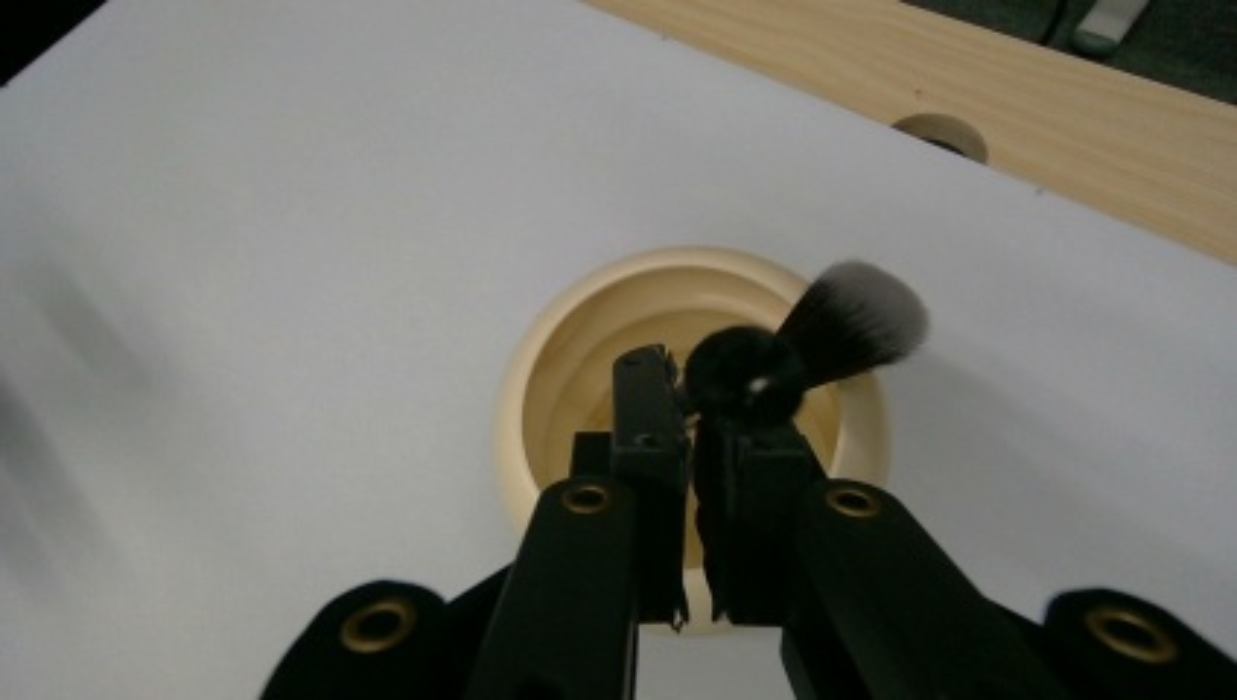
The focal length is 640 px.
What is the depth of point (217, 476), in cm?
29.1
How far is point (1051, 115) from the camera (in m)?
0.297
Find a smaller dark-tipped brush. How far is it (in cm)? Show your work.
Pixel: (853, 328)
Endpoints: (822, 272), (877, 365)
Size in the image = √((877 − 822)² + (365 − 272)²) = 108 px
True size ≈ 2.2 cm
Depth = focal length × true size / size in the image = 640 × 2.2 / 108 = 13.0 cm
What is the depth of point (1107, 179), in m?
0.279
